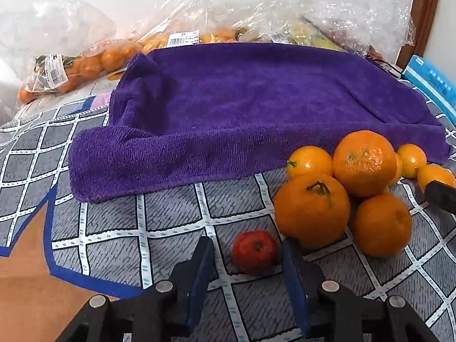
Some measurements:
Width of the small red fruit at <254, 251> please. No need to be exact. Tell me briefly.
Looks like 23 mm.
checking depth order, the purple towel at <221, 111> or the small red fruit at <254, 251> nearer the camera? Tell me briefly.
The small red fruit is nearer.
